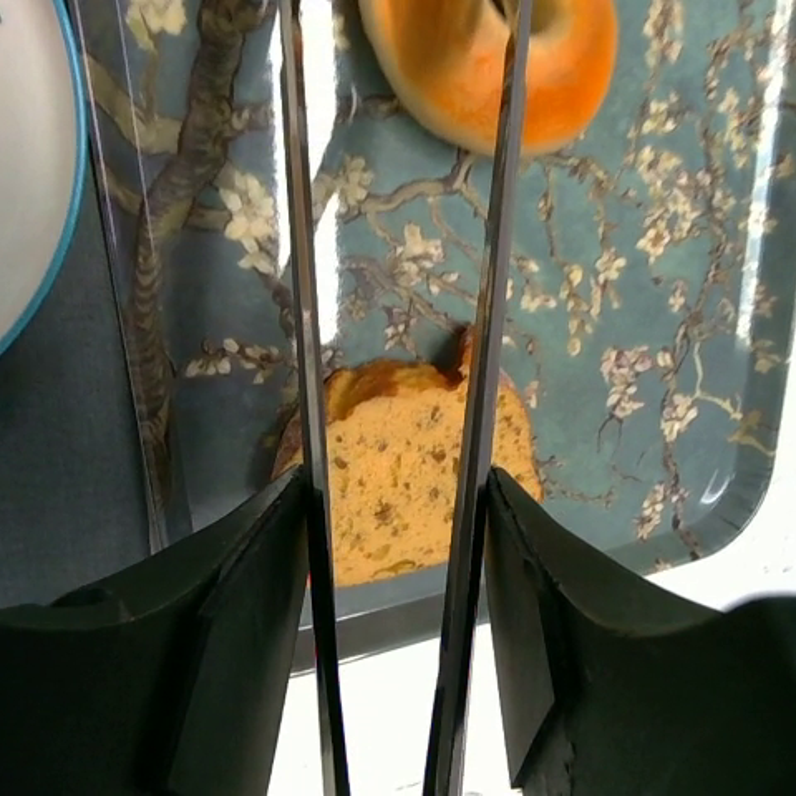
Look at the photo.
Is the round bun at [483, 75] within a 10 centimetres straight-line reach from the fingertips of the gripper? No
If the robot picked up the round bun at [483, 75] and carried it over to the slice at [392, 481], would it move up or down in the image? Down
